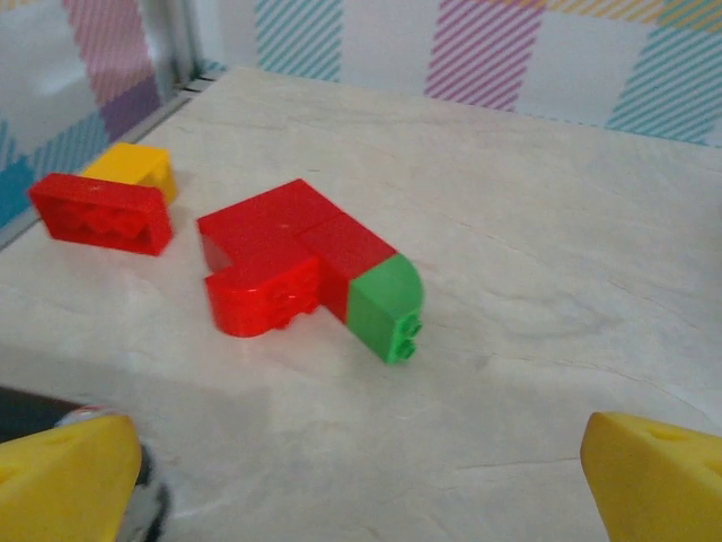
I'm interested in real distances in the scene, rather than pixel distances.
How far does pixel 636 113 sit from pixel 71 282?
0.468 m

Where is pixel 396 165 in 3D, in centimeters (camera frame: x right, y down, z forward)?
(3.1, -7.8, 32.3)

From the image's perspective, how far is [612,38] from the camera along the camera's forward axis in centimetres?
37.1

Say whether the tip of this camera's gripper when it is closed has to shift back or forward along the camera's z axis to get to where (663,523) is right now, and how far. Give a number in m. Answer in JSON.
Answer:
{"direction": "back", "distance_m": 0.023}

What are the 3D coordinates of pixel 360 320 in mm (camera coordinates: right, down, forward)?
(3, 21, 199)

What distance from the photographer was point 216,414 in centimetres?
17.7

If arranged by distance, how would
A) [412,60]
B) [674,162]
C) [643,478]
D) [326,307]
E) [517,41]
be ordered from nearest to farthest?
[643,478]
[326,307]
[674,162]
[517,41]
[412,60]

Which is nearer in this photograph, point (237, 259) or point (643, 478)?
point (643, 478)

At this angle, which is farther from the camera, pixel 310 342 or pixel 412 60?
pixel 412 60

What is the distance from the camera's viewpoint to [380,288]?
19.0 centimetres

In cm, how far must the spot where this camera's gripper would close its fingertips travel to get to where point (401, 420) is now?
9.4

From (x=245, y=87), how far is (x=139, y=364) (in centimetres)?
29.8

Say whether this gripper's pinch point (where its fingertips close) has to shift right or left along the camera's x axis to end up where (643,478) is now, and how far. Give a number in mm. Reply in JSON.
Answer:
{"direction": "right", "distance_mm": 48}

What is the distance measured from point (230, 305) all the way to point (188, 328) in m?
0.032

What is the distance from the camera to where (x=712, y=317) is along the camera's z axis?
0.235m

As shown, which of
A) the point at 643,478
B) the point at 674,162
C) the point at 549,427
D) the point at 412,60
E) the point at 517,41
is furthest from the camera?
the point at 412,60

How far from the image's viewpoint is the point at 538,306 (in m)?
0.233

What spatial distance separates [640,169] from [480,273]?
201 mm

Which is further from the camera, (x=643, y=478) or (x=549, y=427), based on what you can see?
(x=549, y=427)

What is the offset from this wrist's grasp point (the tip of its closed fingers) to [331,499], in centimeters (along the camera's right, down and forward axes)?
(-0.9, 4.6, 6.5)

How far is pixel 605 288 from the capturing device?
0.246 meters

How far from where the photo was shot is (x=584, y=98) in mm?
406

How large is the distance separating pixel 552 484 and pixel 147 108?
0.473 m

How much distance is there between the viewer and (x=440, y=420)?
18.3 cm

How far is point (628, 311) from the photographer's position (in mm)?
234

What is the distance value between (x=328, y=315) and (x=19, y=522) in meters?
0.159

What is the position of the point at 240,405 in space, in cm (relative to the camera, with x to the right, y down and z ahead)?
(-4.7, 5.5, 18.1)
